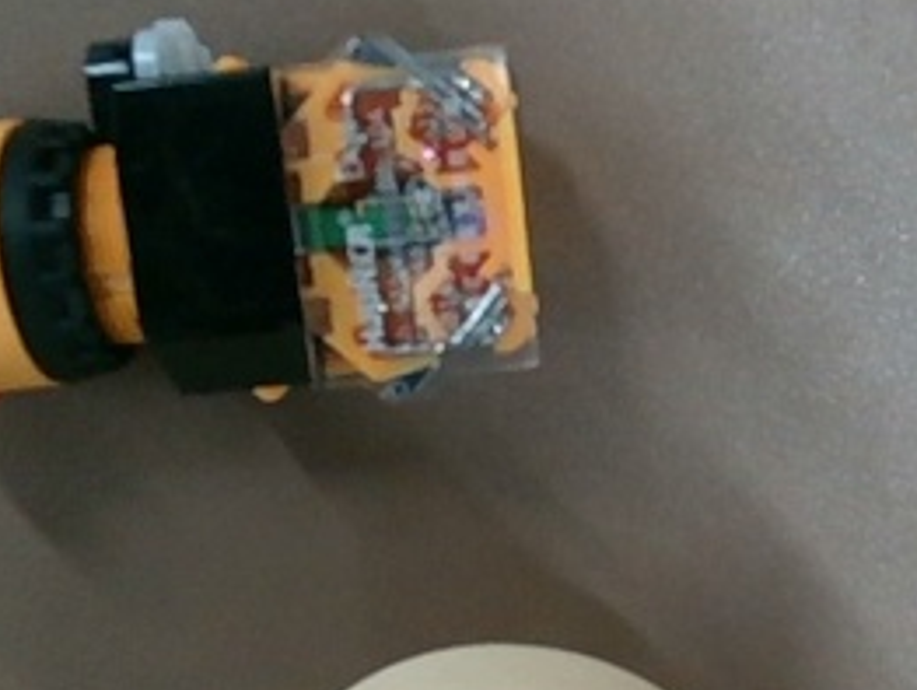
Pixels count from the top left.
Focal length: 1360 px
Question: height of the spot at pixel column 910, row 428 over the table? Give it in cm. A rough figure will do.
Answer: 0

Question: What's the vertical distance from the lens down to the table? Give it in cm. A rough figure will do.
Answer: 16

